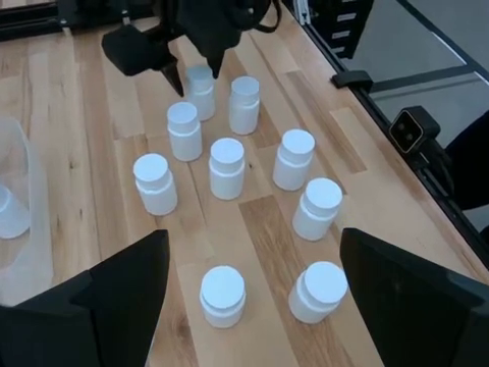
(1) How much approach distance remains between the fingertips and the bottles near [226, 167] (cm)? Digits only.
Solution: 23.9
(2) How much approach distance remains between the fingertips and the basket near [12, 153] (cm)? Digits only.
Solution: 32.9
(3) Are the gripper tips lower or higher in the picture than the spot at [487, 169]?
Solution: lower
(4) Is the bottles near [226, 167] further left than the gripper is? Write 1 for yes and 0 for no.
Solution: 1
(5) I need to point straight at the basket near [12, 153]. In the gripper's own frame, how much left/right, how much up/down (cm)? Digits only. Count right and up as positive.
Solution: [-30.0, -5.2]
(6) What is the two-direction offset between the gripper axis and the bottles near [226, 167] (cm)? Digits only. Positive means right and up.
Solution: [-1.3, -4.5]
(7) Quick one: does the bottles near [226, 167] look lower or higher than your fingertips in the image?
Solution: higher
